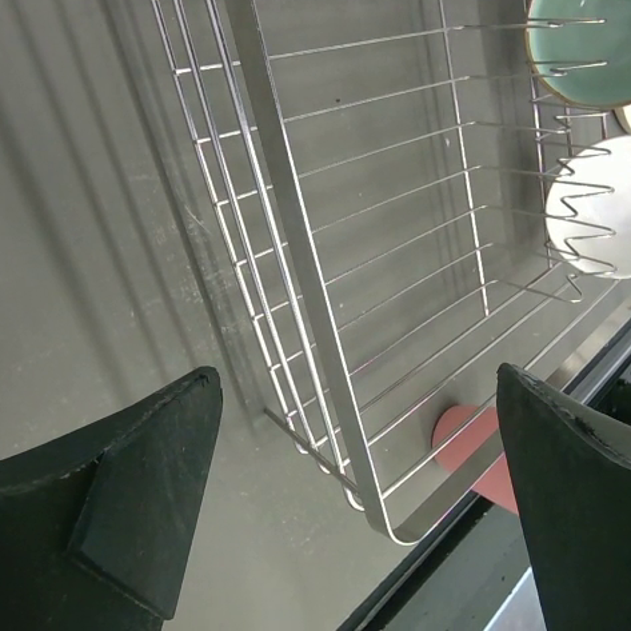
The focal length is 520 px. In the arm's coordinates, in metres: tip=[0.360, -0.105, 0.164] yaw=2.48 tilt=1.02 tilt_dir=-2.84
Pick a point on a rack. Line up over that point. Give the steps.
Rack: at (378, 324)
Spot straight below the gripper: (161, 331)
Gap right in the image ≈ 0.154 m
Gap up in the image ≈ -0.011 m
Image right, in the arm's axes = (cos(yaw), sin(yaw)) = (cos(2.48), sin(2.48)) = (-0.789, 0.614)
Image up, in the arm's axes = (-sin(yaw), cos(yaw)) = (-0.614, -0.789)
Move = gap right × image right + gap up × image up = 0.154 × (-0.789, 0.614) + (-0.011) × (-0.614, -0.789) = (-0.115, 0.103) m
Goal = tip + move = (0.360, -0.105) + (-0.115, 0.103) = (0.245, -0.002) m
Distance to move = √((-0.115)² + 0.103²) = 0.154 m
Lined up already (within 0.02 m)? 0.154 ≥ 0.02, so no
